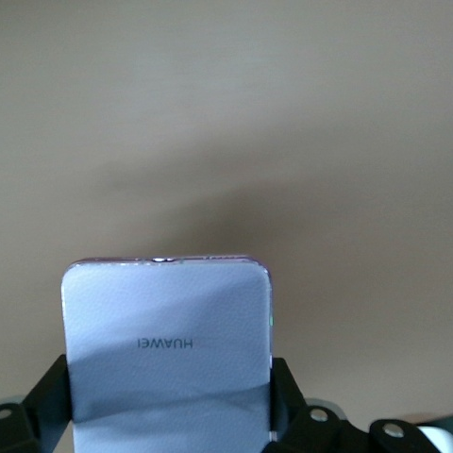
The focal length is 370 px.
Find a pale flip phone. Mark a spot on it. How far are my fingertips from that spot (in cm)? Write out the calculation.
Where the fingertips would meet: pixel (172, 368), depth ≈ 16.4 cm
Pale flip phone: pixel (168, 335), depth ≈ 13.0 cm
Ahead = object depth - fingertip depth = 13.0 - 16.4 = -3.4 cm
Right of the fingertips ≈ 0.1 cm
Down from the fingertips ≈ -2.5 cm
Total distance = √(ahead² + right² + down²) = √((-3.4)² + 0.1² + (-2.5)²) = 4.2 cm
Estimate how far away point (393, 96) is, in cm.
32.4
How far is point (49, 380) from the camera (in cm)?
13.1
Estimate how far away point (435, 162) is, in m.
0.340
